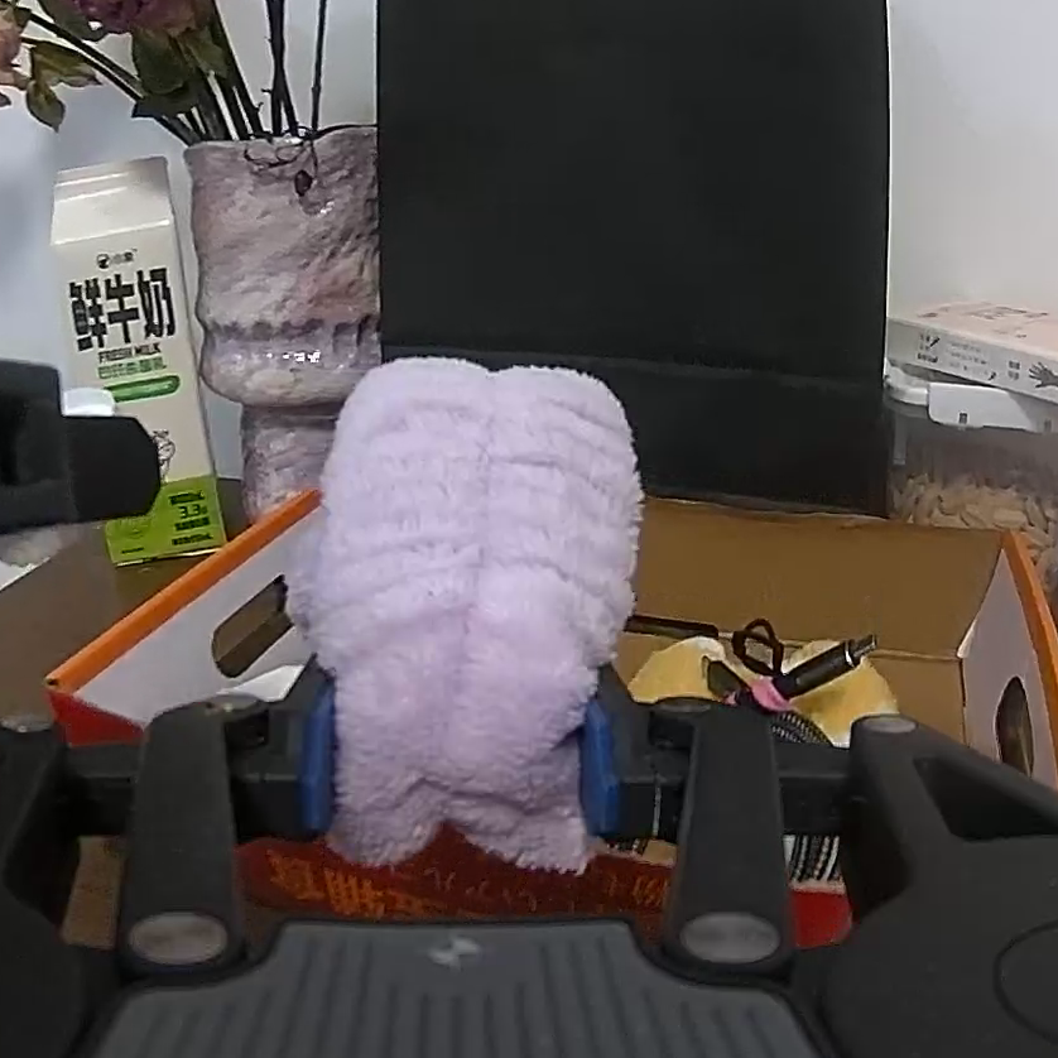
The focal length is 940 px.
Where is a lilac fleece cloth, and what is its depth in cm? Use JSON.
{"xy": [458, 592], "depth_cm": 12.1}
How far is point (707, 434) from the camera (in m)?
0.431
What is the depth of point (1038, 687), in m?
0.268
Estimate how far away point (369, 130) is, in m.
0.479
